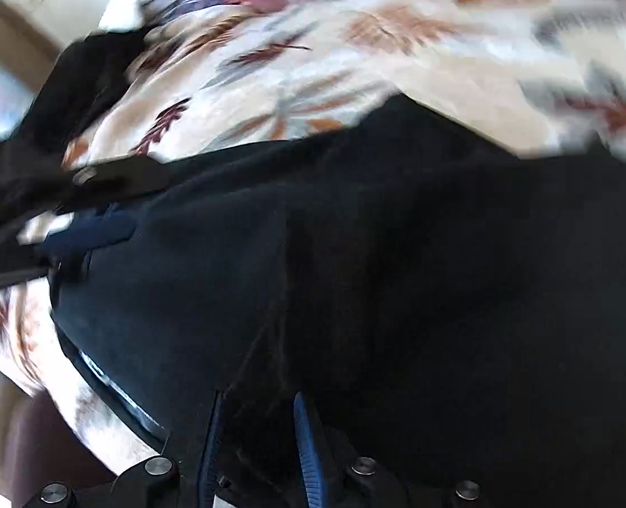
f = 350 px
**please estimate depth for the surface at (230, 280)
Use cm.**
16.3 cm

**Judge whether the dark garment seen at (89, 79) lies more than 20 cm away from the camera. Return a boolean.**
True

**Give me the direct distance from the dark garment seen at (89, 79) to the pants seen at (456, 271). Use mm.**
765 mm

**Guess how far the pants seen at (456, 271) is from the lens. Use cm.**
13.3 cm

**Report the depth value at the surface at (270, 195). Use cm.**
17.9 cm

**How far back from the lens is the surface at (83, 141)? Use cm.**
48.0 cm

